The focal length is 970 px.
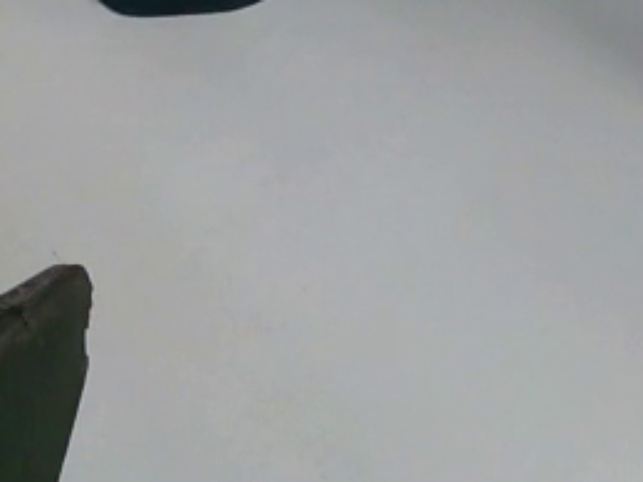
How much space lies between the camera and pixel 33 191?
0.521 meters

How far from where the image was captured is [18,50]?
546mm

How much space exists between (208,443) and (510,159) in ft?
0.707

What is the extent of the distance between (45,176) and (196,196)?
81 millimetres

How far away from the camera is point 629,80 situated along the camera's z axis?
533 mm

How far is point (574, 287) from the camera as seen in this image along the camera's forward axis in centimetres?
49.9

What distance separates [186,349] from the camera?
1.620ft

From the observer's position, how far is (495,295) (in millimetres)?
498

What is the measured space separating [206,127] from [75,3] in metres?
0.110

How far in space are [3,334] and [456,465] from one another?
0.383 m

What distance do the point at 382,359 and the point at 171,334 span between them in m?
0.106

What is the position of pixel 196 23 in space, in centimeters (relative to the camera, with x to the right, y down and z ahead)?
(-7.1, -12.4, 54.9)

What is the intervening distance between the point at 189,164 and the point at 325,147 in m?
0.074

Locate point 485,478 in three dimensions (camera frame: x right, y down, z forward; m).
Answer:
(0.080, 0.114, 0.473)

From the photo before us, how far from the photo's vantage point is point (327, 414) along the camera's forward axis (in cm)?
48.3

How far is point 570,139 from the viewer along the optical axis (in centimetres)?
52.3

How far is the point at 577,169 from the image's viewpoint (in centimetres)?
51.8

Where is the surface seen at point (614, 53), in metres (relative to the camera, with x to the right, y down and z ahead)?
(0.168, -0.108, 0.538)
